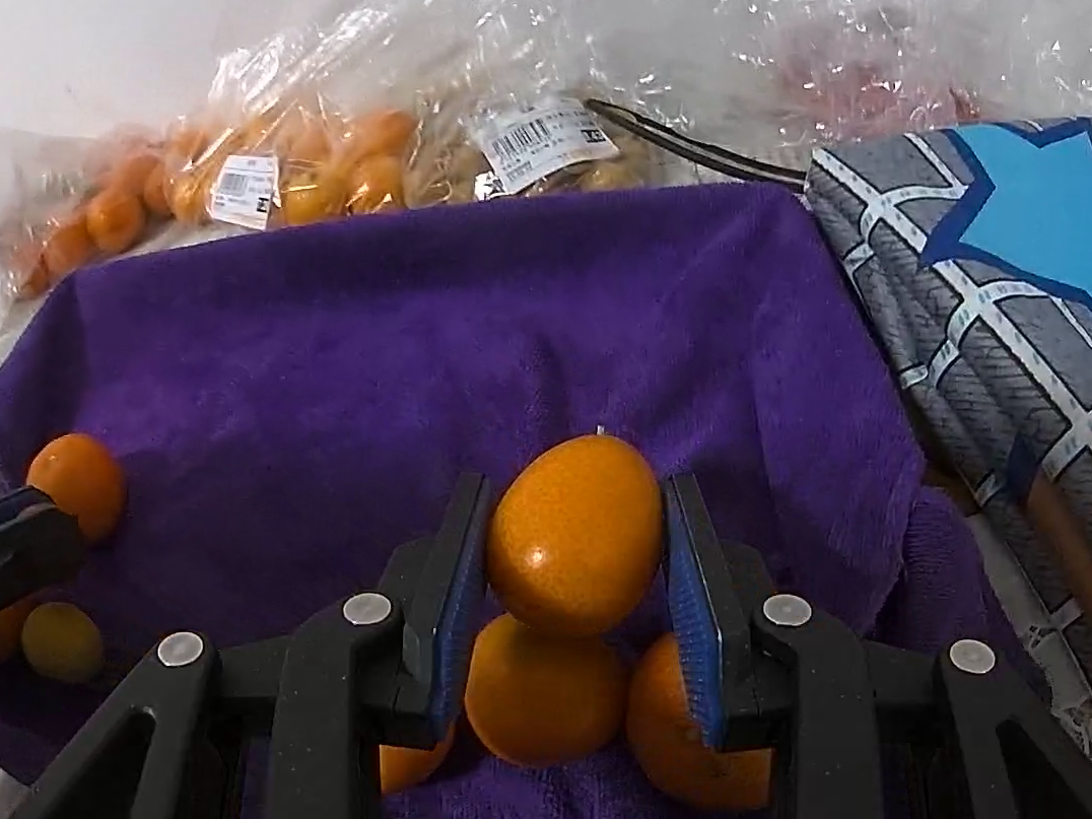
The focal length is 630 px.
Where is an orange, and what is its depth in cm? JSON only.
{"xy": [573, 541], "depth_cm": 9.9}
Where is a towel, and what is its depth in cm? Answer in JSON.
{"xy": [291, 395], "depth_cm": 20.2}
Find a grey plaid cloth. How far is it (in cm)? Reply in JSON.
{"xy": [1008, 349], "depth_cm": 12.1}
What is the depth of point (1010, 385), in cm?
12.0
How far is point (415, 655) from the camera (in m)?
0.070
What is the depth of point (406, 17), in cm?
29.0
